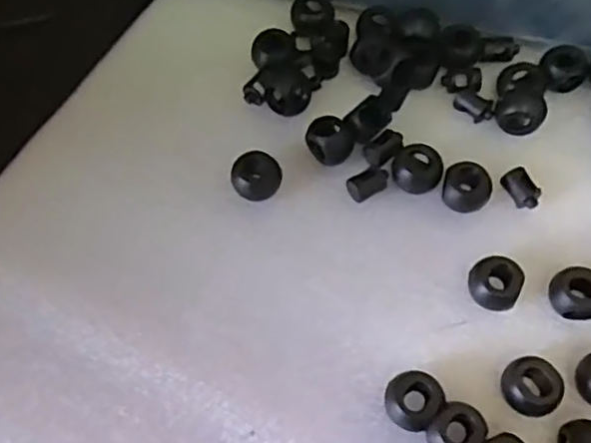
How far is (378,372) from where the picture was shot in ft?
0.746

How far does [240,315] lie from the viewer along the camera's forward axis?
24.0 centimetres

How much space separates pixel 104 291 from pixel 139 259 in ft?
0.060

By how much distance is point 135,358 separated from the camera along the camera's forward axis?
23.7 centimetres

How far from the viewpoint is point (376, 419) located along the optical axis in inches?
8.60

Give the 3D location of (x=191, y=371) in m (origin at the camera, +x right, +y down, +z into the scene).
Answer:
(-0.037, 0.053, 0.233)

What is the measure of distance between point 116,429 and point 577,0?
238 mm

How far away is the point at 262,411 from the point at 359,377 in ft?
0.116

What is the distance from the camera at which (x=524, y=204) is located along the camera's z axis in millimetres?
254

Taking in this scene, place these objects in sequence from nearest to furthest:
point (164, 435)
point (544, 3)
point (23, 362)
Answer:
point (164, 435) → point (23, 362) → point (544, 3)

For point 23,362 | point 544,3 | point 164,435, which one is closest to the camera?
point 164,435

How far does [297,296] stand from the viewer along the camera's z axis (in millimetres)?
243

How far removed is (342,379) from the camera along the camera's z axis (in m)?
0.226

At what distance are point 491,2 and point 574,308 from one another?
132 millimetres

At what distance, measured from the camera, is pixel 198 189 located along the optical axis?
277mm

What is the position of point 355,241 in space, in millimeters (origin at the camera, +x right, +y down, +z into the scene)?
(23, 8, 256)

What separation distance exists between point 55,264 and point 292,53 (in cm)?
13.4

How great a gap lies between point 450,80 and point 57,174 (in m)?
0.183

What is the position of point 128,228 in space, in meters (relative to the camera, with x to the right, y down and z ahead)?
(-0.069, 0.003, 0.272)

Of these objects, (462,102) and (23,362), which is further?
(462,102)

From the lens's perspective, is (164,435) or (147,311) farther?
(147,311)

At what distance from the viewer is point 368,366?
0.228 metres

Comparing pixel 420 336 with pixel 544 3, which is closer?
pixel 420 336
